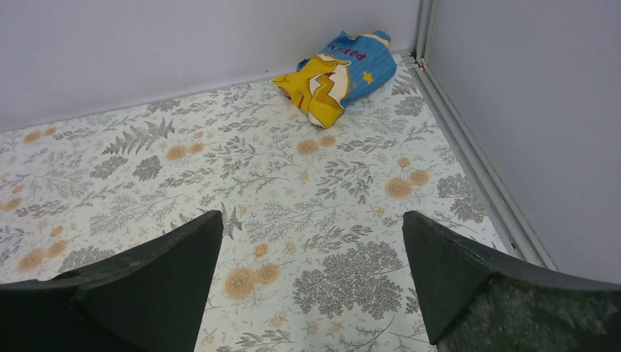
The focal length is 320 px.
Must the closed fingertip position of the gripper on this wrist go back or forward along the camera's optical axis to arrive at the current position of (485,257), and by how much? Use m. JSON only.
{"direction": "back", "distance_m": 0.060}

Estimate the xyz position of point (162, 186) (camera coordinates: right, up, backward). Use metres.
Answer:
(-0.276, -0.012, -0.579)

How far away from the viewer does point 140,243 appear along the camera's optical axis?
1.678 feet

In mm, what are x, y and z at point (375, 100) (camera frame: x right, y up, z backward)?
(125, 160, -641)

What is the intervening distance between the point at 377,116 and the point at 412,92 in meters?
0.101

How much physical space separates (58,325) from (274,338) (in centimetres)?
38.7

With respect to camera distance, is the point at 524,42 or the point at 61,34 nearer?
the point at 524,42

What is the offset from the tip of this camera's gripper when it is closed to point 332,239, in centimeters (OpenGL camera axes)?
(3.0, -7.1, -32.3)

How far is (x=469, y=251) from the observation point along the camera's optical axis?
93mm

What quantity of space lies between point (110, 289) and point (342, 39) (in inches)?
27.86

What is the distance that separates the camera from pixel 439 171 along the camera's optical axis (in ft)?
1.702

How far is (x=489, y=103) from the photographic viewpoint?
1.654ft

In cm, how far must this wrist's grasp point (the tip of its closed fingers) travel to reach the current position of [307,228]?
34.4

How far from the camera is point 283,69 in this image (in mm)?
750

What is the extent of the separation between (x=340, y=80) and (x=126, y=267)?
575 mm

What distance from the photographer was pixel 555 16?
1.162 ft

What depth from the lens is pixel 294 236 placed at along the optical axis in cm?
48.4

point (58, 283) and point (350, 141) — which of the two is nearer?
point (58, 283)

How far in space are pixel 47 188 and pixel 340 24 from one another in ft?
2.248

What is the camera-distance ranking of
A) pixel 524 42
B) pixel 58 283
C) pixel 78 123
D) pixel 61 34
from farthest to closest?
pixel 78 123 > pixel 61 34 > pixel 524 42 > pixel 58 283

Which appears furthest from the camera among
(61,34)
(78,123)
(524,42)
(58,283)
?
(78,123)

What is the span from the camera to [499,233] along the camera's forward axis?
0.447 meters

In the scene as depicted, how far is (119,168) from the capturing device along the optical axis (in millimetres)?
623

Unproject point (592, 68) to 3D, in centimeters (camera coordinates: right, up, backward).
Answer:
(28.5, 11.4, -32.2)

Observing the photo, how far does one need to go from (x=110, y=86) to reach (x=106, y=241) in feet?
1.280

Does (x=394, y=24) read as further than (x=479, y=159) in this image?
Yes

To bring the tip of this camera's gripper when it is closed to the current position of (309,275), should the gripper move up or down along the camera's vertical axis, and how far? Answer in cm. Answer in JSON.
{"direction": "down", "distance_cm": 11.6}
